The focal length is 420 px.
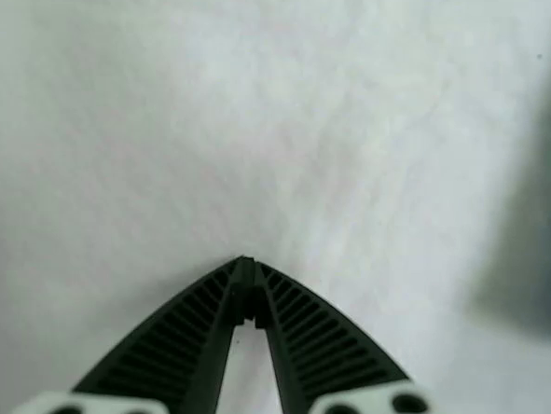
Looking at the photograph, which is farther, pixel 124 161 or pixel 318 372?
pixel 124 161

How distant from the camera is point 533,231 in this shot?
11.8 cm

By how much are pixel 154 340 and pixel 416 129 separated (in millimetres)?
88

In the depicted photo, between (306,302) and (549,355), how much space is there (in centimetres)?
7.4

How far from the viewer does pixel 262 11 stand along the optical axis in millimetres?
120

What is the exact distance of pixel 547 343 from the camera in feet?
0.39

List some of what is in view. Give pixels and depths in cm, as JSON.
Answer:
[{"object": "white table", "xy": [211, 127], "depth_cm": 12.3}]

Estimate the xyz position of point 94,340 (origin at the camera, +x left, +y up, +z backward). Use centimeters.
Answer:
(5.6, -4.1, -12.9)

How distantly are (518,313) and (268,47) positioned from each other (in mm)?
104

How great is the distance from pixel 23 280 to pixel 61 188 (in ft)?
0.10

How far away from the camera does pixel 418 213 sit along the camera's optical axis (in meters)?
0.12

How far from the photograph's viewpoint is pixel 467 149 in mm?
118

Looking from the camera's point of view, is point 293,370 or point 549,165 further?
point 549,165

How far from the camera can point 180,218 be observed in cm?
12.5

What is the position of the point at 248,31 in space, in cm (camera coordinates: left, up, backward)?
(0.8, 5.0, -12.1)

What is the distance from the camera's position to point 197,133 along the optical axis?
0.406 ft

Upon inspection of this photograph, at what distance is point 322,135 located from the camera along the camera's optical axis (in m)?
0.12
